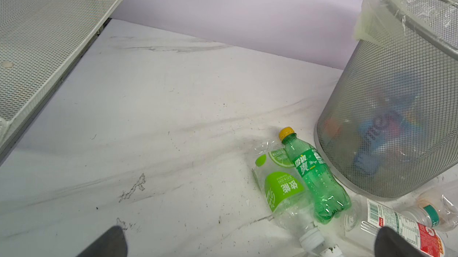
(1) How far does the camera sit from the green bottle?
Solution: 375 millimetres
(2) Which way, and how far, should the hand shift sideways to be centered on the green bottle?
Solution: right 122 millimetres
